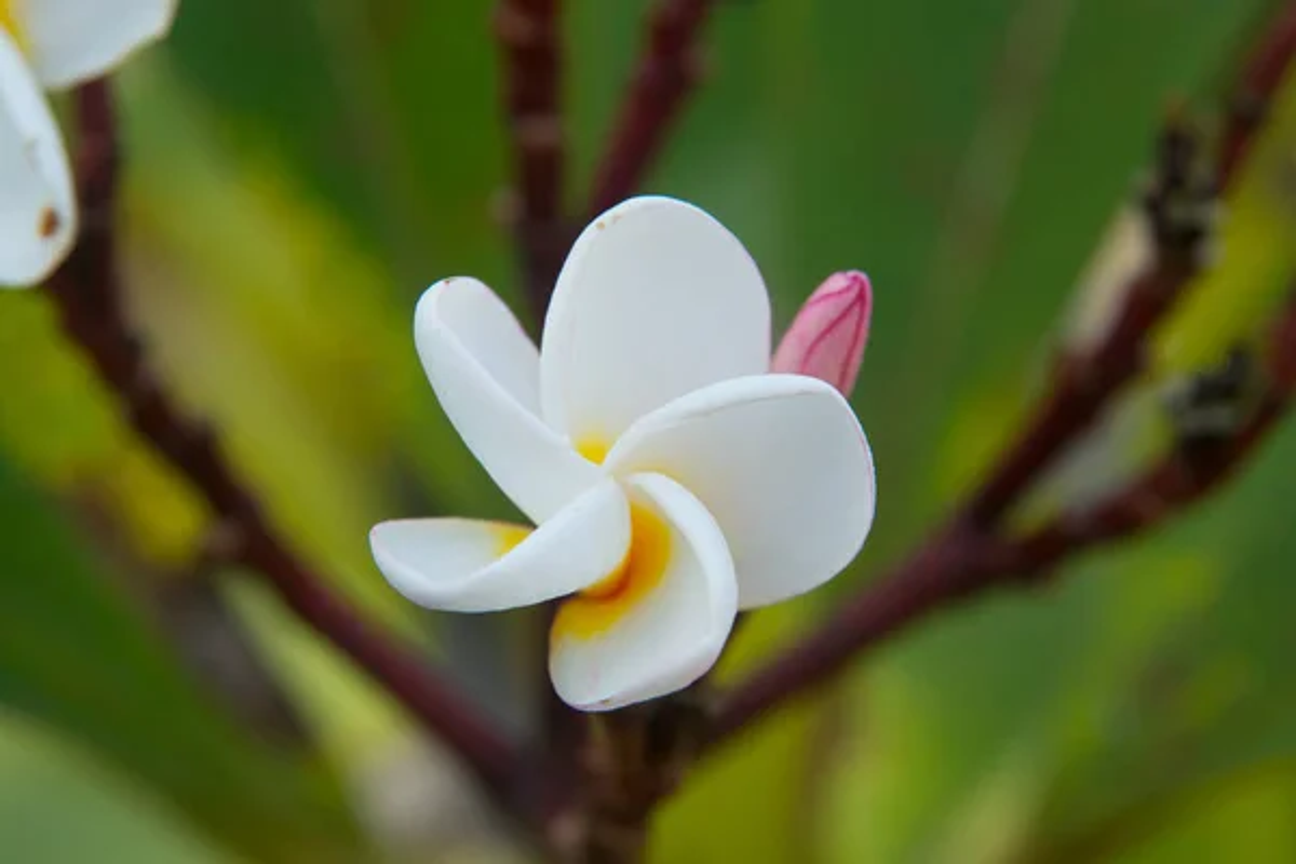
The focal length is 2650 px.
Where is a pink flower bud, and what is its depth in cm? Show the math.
Pixel: (830, 331)
Opposite edges: (808, 374), (860, 273)
Size in pixels = sqrt((860 - 808)^2 + (374 - 273)^2) = 114 px
Physical size: about 1.5 cm
Depth = focal length * physical size / size in pixels = 2650 * 1.5 / 114 = 34.9 cm
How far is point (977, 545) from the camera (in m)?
0.51
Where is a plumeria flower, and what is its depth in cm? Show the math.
Pixel: (633, 456)
Opposite edges: (625, 703), (646, 197)
Size in pixels = sqrt((646 - 625)^2 + (703 - 197)^2) = 506 px
Physical size: about 6.3 cm
Depth = focal length * physical size / size in pixels = 2650 * 6.3 / 506 = 33.0 cm
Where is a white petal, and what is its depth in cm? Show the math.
Pixel: (765, 476)
Opposite edges: (670, 405), (862, 545)
Size in pixels = sqrt((862 - 670)^2 + (545 - 405)^2) = 238 px
Physical size: about 2.9 cm
Depth = focal length * physical size / size in pixels = 2650 * 2.9 / 238 = 32.3 cm
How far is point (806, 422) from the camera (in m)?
0.32
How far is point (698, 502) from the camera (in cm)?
32.8
